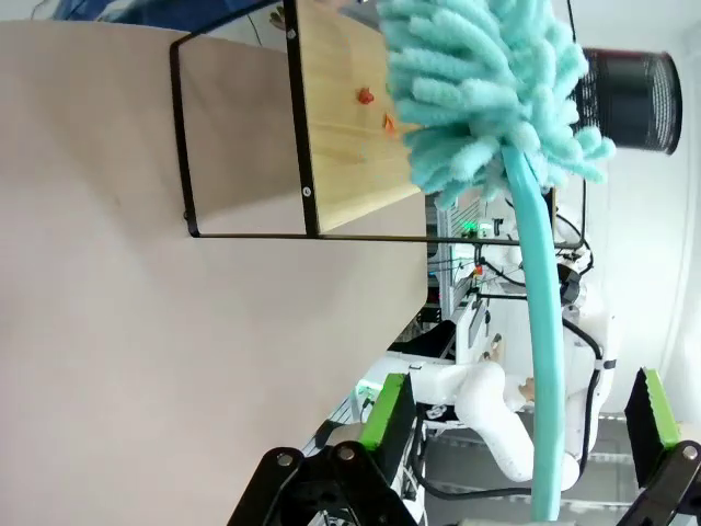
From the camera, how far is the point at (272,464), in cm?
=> 9.0
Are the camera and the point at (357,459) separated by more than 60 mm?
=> Yes
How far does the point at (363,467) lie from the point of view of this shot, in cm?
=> 8.7
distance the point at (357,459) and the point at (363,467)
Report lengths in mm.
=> 3
